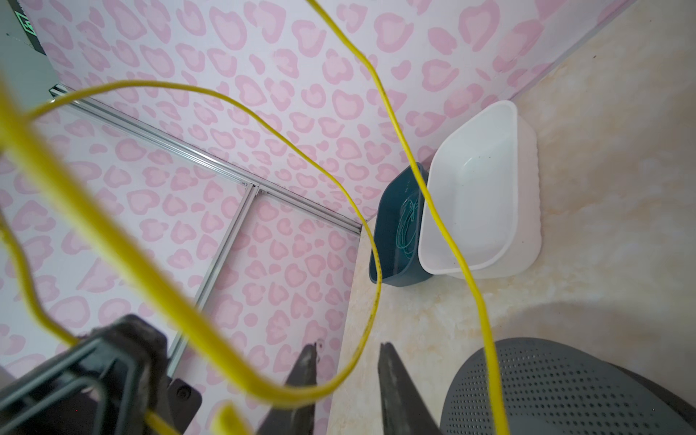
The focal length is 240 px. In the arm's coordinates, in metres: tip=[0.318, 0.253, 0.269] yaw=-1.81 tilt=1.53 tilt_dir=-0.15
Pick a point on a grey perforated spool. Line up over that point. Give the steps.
Grey perforated spool: at (564, 392)
Spot straight below the gripper: below the image
Offset right in the image: about -0.018 m
Offset up in the image: about 0.033 m
Image right, in the arm's axes = (cos(yaw), sin(yaw)) = (cos(-1.81), sin(-1.81)) = (-0.237, -0.972)
Image up, in the arm's axes = (-sin(yaw), cos(yaw)) = (0.972, -0.237)
Move = offset right * image right + offset up * image up = -0.018 * (-0.237, -0.972) + 0.033 * (0.972, -0.237) = (0.036, 0.010) m
New position = tip + move = (0.318, 0.253) + (0.036, 0.010) = (0.354, 0.263) m
Distance to move = sqrt(0.036^2 + 0.010^2) = 0.037 m
Lined up before moving (within 0.02 m)? 0.037 >= 0.02, so no
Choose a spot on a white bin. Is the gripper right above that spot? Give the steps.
White bin: at (527, 226)
Spot straight below the gripper: below the image
Offset right in the image: about 0.041 m
Offset up in the image: about 0.176 m
Image right, in the arm's axes = (cos(yaw), sin(yaw)) = (cos(-1.81), sin(-1.81)) = (-0.237, -0.972)
Image up, in the arm's axes = (-sin(yaw), cos(yaw)) = (0.972, -0.237)
Move = offset right * image right + offset up * image up = 0.041 * (-0.237, -0.972) + 0.176 * (0.972, -0.237) = (0.161, -0.082) m
New position = tip + move = (0.318, 0.253) + (0.161, -0.082) = (0.479, 0.171) m
Distance to move = sqrt(0.161^2 + (-0.082)^2) = 0.181 m
Lined up (within 0.02 m)? 0.181 >= 0.02, so no
